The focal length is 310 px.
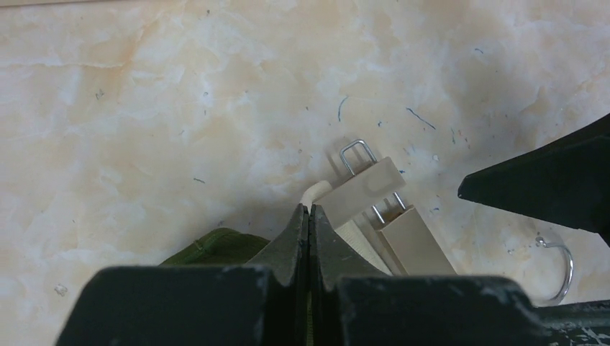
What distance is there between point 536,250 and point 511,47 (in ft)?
0.472

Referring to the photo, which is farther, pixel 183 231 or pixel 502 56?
pixel 502 56

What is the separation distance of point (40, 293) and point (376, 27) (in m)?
0.272

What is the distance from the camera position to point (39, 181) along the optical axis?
7.46 inches

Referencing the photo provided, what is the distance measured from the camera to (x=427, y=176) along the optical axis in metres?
0.210

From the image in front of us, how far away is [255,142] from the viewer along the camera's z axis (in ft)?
0.662

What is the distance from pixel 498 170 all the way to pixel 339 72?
0.113 meters

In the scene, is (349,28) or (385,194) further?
(349,28)

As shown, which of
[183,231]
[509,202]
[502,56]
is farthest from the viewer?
[502,56]

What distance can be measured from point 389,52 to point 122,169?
0.626 ft

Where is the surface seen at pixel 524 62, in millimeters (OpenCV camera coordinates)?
(154, -79, 220)

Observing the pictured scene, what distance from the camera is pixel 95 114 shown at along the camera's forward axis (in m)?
0.194

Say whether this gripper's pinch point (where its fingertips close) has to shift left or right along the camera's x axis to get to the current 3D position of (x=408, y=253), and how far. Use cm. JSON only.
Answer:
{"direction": "right", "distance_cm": 6.1}

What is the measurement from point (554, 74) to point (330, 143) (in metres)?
0.171

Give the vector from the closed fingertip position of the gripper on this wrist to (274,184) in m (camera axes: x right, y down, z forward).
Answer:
(-0.023, -0.012, 0.052)

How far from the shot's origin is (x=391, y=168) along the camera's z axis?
0.604 feet

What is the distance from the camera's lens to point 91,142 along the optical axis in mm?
193

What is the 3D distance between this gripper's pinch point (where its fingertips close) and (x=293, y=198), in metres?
0.054

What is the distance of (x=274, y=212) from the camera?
20.1cm

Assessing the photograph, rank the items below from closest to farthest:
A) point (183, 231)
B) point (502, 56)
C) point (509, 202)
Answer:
point (509, 202)
point (183, 231)
point (502, 56)

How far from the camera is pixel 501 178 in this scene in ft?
0.550

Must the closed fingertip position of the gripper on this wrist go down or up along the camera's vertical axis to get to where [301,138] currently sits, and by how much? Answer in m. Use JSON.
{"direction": "up", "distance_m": 0.042}

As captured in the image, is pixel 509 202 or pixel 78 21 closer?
pixel 509 202

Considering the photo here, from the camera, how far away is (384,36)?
0.213 m

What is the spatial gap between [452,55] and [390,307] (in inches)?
8.95

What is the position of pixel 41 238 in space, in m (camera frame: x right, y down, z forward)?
(-0.164, 0.040, 0.188)

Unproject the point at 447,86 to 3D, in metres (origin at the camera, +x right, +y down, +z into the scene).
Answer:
(0.095, -0.060, 0.215)
